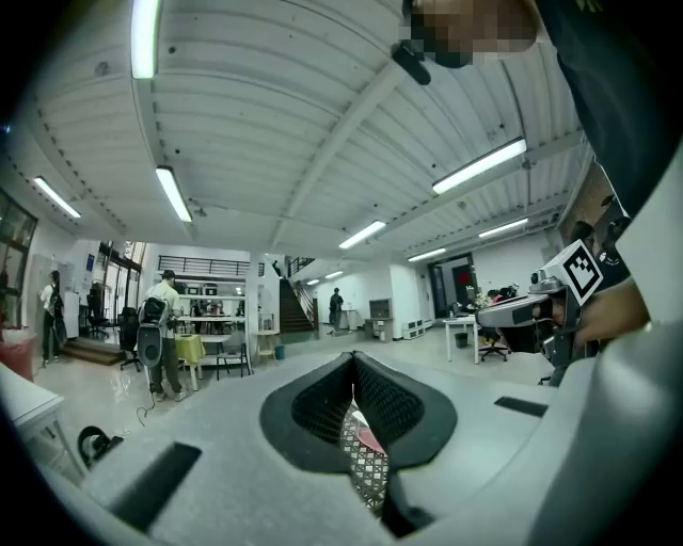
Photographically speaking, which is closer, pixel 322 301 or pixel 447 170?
pixel 447 170

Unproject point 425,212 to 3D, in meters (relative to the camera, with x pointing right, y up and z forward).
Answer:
(1.375, 1.102, 2.646)

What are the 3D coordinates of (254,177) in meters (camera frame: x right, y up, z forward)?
(-1.245, 1.280, 1.778)

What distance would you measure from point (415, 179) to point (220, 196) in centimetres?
296.3

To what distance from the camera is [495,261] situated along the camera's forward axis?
414.0cm

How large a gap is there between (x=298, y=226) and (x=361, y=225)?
1.342m

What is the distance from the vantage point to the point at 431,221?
130.31 inches

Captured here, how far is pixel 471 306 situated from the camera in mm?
3127

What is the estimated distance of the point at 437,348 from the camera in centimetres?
322.3

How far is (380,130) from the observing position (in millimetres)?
1328

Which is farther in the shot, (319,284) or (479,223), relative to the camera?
(319,284)

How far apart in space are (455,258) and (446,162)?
4.413 m

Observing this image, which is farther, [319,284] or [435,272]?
[319,284]

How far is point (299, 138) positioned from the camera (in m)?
1.356

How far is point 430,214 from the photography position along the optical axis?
303.7 cm

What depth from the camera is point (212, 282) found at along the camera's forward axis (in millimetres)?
2672

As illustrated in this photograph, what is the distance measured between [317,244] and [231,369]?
3504 millimetres

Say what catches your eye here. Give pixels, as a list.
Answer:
- cloth (370,438)
